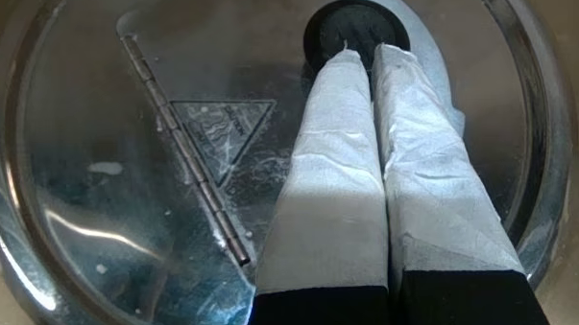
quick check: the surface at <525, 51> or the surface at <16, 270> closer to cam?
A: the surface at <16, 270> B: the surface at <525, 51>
A
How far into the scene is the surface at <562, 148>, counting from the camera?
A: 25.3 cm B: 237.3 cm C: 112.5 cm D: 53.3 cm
A
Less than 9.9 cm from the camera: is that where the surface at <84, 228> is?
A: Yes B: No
B
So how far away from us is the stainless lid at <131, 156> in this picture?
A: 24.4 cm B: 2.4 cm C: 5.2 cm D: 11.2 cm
A
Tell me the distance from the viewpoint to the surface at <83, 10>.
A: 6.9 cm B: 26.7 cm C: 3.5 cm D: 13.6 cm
B
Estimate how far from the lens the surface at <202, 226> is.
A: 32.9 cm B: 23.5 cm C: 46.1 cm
B
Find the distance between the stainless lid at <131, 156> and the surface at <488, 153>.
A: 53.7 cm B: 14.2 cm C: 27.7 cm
B
